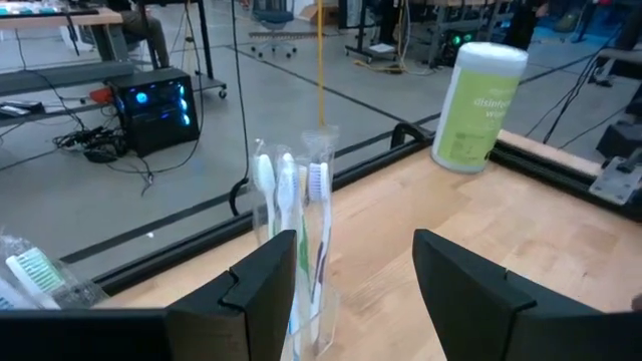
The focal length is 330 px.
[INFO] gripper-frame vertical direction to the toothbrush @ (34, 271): Down.
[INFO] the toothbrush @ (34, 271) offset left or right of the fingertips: Left 7.3 inches.
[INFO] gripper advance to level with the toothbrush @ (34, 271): 2.7 inches.
